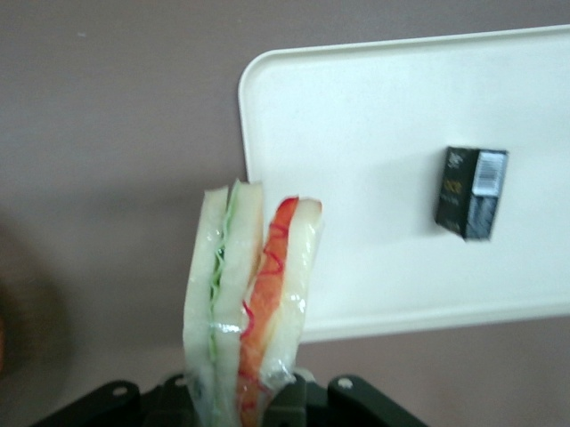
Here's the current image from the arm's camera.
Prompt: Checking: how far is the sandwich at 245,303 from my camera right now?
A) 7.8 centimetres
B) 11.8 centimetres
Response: B

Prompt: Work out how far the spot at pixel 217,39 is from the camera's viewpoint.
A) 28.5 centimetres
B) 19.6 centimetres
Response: A

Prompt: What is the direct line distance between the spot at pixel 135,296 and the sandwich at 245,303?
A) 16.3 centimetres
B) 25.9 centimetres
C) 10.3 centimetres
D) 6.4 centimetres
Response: B

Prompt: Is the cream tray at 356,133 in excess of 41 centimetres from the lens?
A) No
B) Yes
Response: A

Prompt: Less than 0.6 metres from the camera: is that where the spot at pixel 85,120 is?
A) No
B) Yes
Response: B

